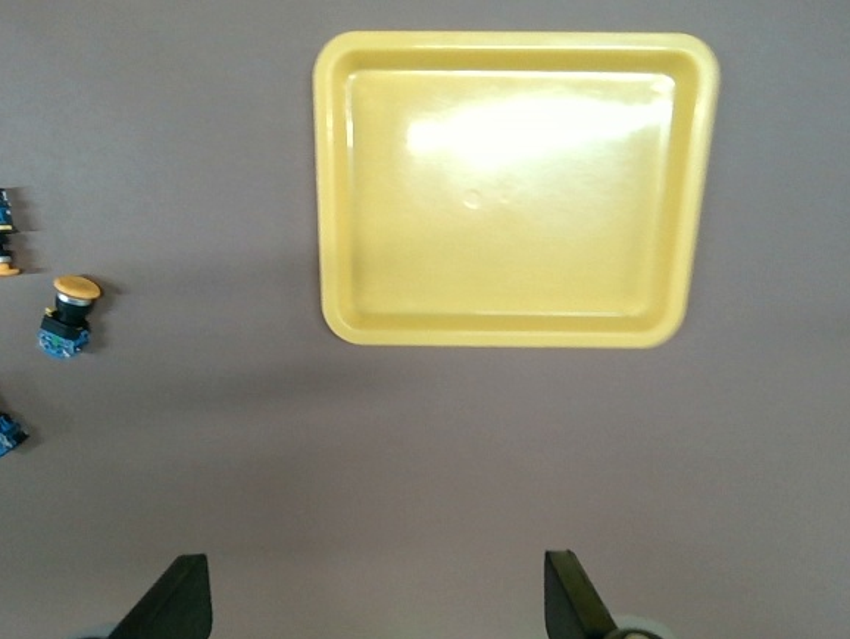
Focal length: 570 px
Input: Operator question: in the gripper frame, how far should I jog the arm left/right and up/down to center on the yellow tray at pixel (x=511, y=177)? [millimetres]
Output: 101 right, 179 up
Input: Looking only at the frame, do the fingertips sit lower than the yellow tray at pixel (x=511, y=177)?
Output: yes
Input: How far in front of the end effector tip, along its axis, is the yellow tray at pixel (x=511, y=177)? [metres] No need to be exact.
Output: 0.37
